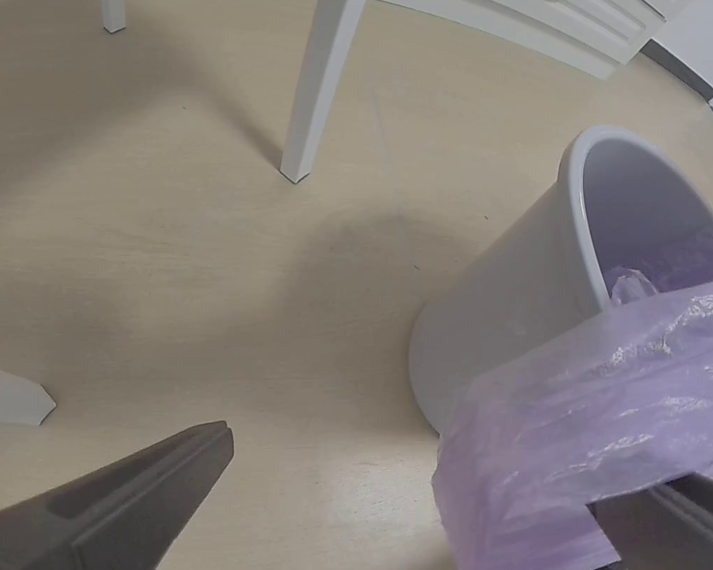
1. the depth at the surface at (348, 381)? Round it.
around 33 centimetres
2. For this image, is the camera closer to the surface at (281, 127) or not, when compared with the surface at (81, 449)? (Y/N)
N
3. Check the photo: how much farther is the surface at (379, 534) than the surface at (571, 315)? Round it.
around 14 centimetres
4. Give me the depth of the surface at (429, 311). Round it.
around 33 centimetres
